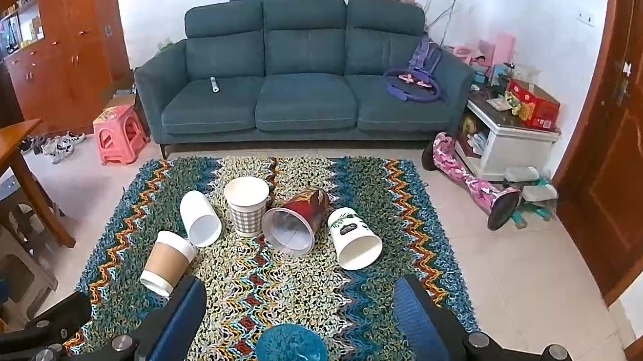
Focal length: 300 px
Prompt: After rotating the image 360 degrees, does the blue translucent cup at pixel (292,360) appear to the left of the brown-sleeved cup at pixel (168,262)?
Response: No

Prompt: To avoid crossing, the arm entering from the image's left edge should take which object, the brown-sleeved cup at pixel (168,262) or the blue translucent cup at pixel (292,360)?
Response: The brown-sleeved cup

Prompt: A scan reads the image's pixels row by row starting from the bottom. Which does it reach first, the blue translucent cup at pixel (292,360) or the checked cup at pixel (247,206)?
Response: The blue translucent cup

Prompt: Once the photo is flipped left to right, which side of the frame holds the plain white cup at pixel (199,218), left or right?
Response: Right

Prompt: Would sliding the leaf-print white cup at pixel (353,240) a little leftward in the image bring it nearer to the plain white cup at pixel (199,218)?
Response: Yes

